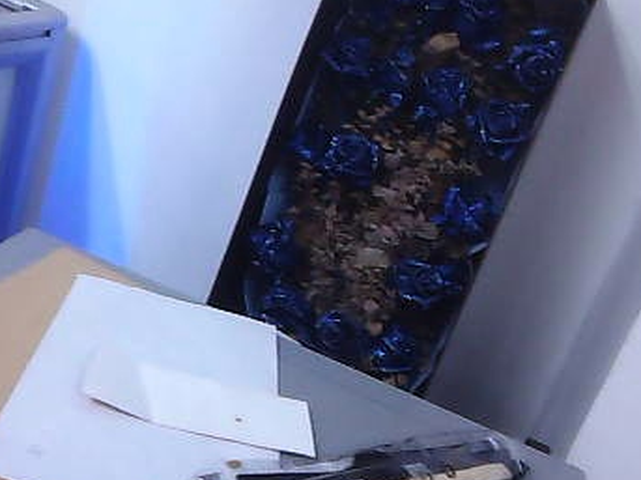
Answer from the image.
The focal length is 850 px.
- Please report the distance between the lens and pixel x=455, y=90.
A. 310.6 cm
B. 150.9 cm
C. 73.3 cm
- C.
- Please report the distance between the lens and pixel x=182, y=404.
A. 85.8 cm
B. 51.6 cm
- B.
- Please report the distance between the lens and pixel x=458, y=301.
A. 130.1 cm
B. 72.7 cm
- B.
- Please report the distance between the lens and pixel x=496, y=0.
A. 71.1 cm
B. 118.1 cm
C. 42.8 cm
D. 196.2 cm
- A.
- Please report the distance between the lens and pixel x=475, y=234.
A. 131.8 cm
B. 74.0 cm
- B.
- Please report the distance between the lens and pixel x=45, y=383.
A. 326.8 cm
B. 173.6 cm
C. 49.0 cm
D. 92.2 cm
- C.
